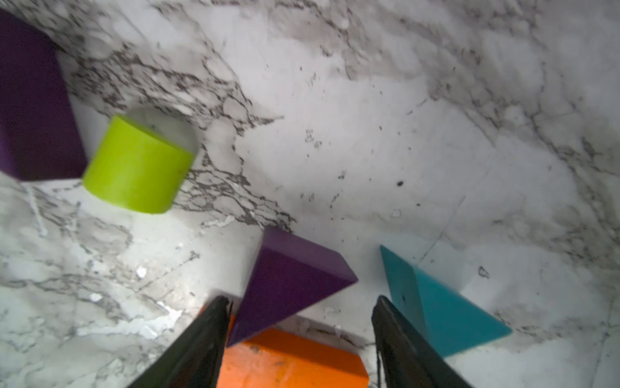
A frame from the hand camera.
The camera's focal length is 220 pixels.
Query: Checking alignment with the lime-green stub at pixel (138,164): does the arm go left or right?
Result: Left.
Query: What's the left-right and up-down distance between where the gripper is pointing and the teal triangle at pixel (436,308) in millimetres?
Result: 55 mm right, 6 mm up.
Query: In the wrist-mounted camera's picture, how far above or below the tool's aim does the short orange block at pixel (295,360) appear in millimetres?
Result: 27 mm down.
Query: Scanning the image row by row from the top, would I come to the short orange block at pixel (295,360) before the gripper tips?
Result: No.
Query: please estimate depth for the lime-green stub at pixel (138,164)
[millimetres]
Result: 87 mm.
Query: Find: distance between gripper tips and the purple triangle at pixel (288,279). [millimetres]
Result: 20 mm.
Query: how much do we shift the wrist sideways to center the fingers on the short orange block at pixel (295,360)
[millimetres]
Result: 5 mm left.
